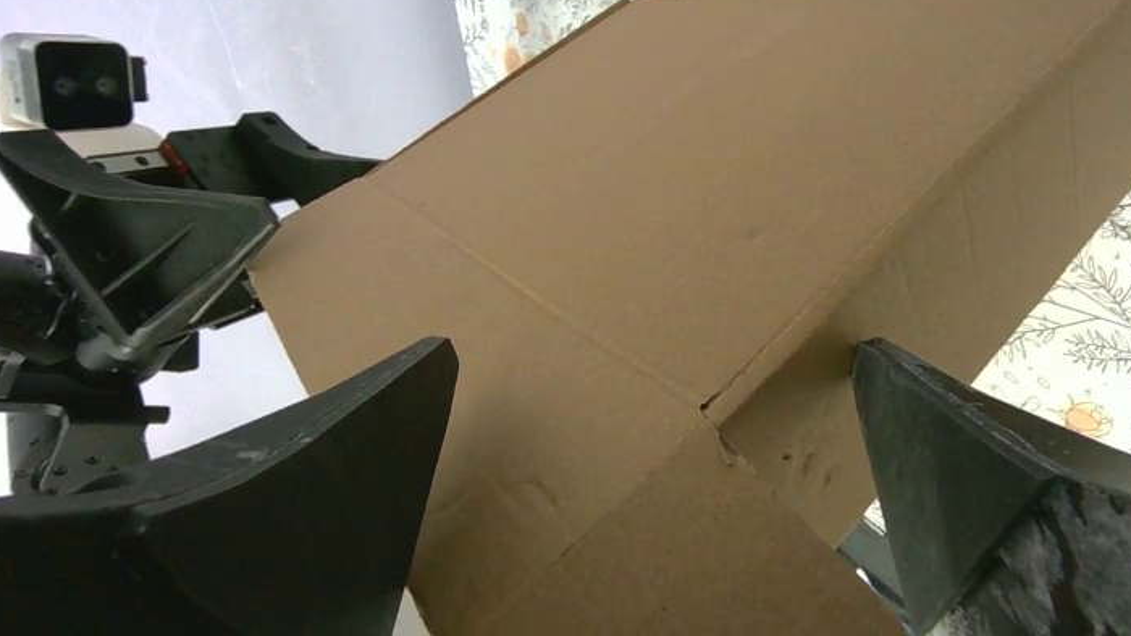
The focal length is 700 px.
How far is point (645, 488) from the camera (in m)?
0.124
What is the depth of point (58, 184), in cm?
27.0
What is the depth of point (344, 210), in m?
0.289
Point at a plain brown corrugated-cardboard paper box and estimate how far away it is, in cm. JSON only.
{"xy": [789, 171], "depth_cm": 18.4}
